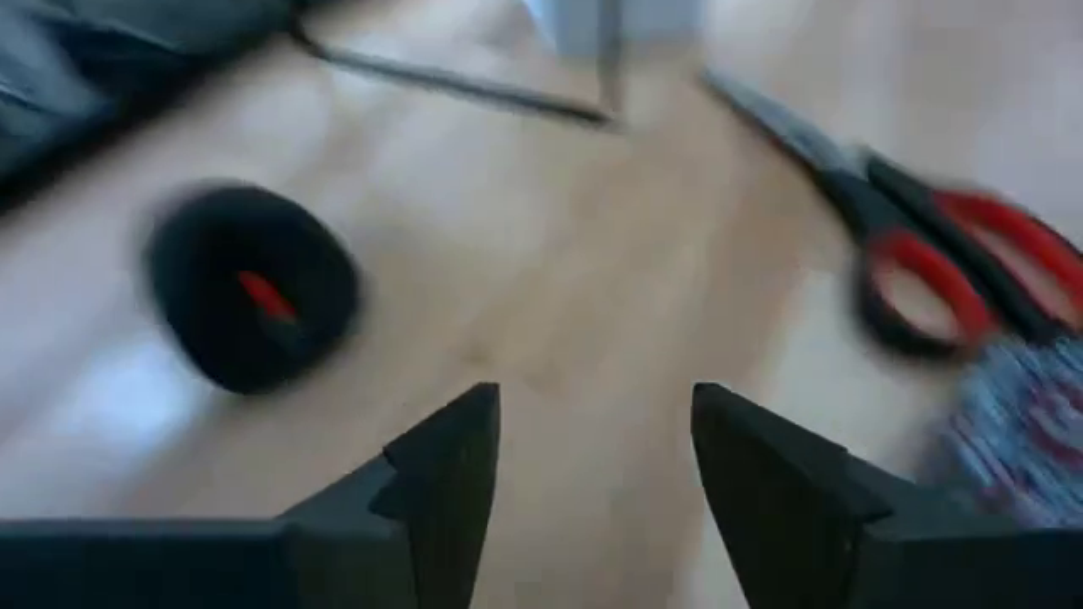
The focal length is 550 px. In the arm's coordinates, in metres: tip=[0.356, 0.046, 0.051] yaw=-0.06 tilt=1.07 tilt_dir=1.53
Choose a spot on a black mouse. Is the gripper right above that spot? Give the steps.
Black mouse: pixel (254, 278)
Spot straight below the gripper: (591, 511)
Offset right in the image: about -0.108 m
Offset up in the image: about 0.069 m
Image right, in the arm's axes = (cos(yaw), sin(yaw)) = (cos(-0.06), sin(-0.06)) = (0.998, -0.060)
Image up, in the arm's axes = (-sin(yaw), cos(yaw)) = (0.060, 0.998)
Move = offset right * image right + offset up * image up = -0.108 * (0.998, -0.060) + 0.069 * (0.060, 0.998) = (-0.104, 0.075) m
Goal = tip + move = (0.356, 0.046) + (-0.104, 0.075) = (0.252, 0.121) m
Distance to move = sqrt((-0.104)^2 + 0.075^2) = 0.128 m
Lined up (within 0.02 m)? 0.128 >= 0.02, so no
